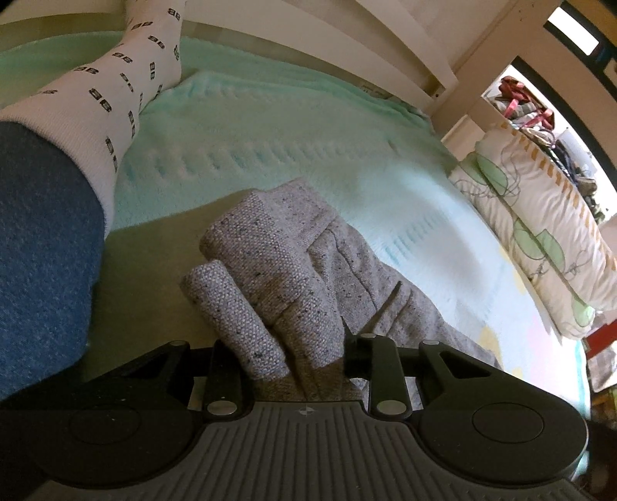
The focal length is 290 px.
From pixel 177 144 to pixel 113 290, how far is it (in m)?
0.141

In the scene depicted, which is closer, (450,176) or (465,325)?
(465,325)

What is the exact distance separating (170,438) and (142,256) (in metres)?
0.133

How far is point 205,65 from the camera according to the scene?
0.293m

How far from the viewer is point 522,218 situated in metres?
0.617

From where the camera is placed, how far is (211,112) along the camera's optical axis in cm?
26.1

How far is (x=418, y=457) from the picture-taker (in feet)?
0.143

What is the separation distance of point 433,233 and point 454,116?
96.3 centimetres

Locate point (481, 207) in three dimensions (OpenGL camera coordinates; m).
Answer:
(0.496, 0.147, -0.678)

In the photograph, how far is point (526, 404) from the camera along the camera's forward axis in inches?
1.96

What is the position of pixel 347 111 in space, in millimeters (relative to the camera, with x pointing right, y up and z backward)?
(84, 284, -493)

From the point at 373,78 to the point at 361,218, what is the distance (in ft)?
1.800

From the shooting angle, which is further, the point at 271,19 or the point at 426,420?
the point at 271,19

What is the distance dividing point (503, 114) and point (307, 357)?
188.6 cm

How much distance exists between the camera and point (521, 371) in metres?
0.332

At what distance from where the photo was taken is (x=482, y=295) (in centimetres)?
38.1

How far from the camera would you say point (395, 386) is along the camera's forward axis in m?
0.069

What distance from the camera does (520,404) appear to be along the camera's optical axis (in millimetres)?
50

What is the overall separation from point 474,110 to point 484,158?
550 mm

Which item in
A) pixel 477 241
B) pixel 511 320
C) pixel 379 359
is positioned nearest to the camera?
pixel 379 359

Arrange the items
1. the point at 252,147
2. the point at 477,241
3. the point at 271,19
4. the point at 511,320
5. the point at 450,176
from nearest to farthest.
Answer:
1. the point at 252,147
2. the point at 271,19
3. the point at 511,320
4. the point at 477,241
5. the point at 450,176

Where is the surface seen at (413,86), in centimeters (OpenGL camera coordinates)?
(35.5, 56.0, -75.1)

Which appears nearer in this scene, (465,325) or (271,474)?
(271,474)
